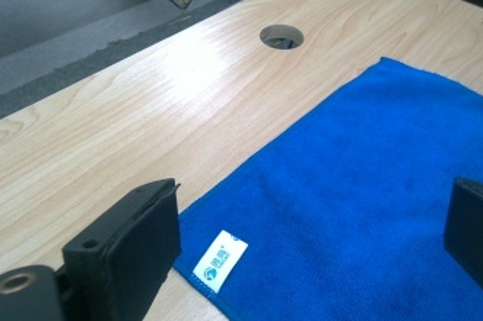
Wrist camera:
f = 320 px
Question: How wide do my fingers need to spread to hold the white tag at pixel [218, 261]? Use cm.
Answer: 2.0

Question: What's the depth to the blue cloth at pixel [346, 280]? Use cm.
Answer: 19.7

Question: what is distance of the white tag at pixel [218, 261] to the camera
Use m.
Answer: 0.200

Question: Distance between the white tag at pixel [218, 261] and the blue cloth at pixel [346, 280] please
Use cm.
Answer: 8.1

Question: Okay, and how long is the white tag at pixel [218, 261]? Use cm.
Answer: 3.3

